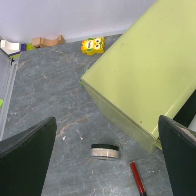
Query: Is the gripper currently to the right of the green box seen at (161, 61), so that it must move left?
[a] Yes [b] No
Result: [b] No
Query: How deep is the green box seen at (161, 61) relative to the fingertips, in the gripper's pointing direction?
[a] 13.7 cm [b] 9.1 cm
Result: [a] 13.7 cm
